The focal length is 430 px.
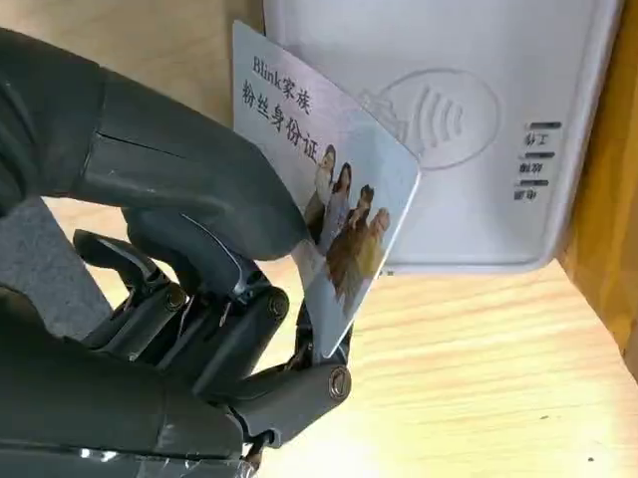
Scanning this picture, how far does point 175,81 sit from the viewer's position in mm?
173

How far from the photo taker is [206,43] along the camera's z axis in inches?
6.47

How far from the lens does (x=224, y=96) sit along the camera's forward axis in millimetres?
175

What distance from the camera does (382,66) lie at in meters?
0.14
